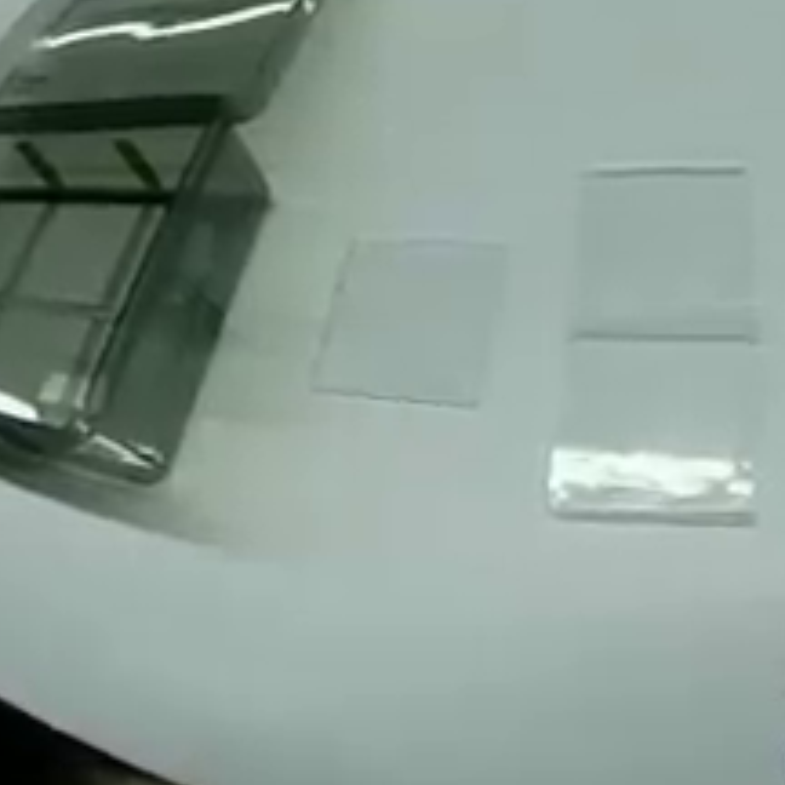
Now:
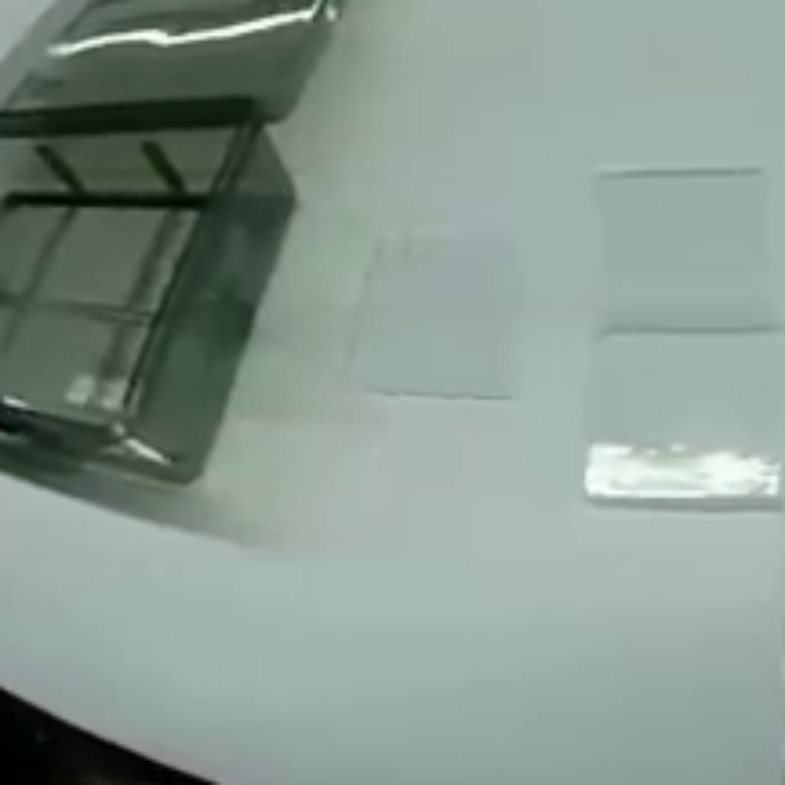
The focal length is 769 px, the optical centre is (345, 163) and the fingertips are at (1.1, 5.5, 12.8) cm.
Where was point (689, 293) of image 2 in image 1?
[667, 295]
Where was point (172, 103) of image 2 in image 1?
[144, 101]
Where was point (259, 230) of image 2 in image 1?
[227, 229]
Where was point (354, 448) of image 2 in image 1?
[324, 451]
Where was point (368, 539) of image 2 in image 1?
[334, 544]
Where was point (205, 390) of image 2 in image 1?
[172, 389]
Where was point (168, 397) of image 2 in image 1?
[133, 396]
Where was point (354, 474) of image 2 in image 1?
[321, 477]
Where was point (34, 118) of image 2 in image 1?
[15, 114]
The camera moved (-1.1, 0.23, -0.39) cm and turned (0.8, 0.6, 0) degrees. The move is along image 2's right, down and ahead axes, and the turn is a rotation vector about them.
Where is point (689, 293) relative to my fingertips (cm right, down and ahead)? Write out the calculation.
Match in image 1: (667, 295)
Lens distortion: too large to triangulate
Estimated depth ≈ 20.0 cm
Right of the camera ≈ 9.7 cm
Down from the camera ≈ 3.7 cm
Offset = (right, down, depth) − fingertips = (9.7, 3.7, 20.0) − (1.1, 5.5, 12.8) = (8.6, -1.8, 7.2) cm
Would the fingertips close on that exact spot? no
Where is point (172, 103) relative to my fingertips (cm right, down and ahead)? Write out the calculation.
Match in image 1: (144, 101)
Lens distortion: small
Without the rotation = (144, 101) rotated by (-0.8, -0.6, 0) degrees = (136, 112)
Shift in x = 136 − 172 = -36 px
Pixels from centre = 136 − 345 = -209 px
Depth = (focal length × move right − pixels from centre × move ahead) / shift = (769 × (-1.1) − (-209) × (-0.39)) / (-36) = (-845.9 − 81.51) / (-36) = -927.41 / (-36) = 25.8 cm
Right of the camera = (x − centre x) × depth / focal length = (172 − 345) × 25.8 / 769 = -5.8 cm
Down from the camera = (y − centre y) × depth / focal length = (103 − 163) × 25.8 / 769 = -2.0 cm
Offset = (right, down, depth) − fingertips = (-5.8, -2.0, 25.8) − (1.1, 5.5, 12.8) = (-6.9, -7.5, 13.0) cm
Would the fingertips close on that exact spot? no
